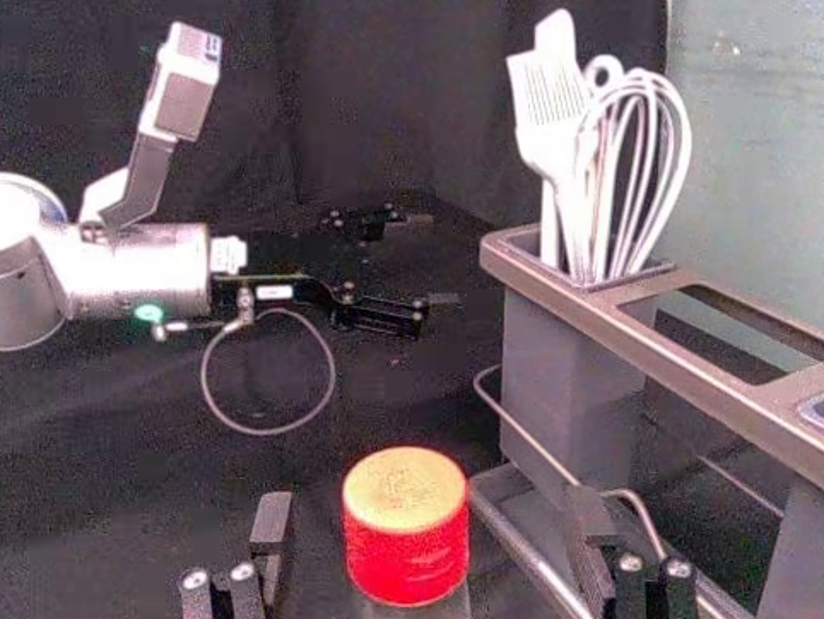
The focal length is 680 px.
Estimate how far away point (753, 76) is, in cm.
77.4
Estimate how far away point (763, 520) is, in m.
0.363
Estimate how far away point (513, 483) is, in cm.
38.1
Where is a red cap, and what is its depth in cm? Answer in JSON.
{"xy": [406, 508], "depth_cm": 14.9}
